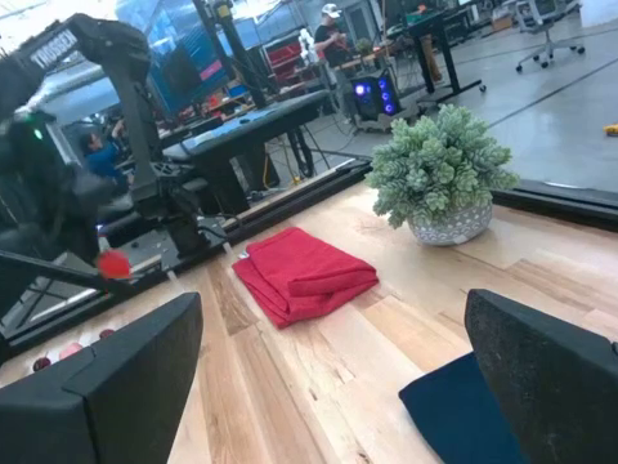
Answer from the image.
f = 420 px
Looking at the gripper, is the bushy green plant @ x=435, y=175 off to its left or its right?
right
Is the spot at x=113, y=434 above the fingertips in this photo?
no
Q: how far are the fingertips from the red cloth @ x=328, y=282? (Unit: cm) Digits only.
35.6
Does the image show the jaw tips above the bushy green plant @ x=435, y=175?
no
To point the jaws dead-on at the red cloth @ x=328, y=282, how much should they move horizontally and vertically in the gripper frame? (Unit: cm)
2.7 to the right, 15.7 down
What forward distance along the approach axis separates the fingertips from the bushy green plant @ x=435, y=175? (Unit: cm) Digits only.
30.0
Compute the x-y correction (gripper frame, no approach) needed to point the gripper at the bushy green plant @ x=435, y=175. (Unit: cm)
12.5 to the right, 3.3 down
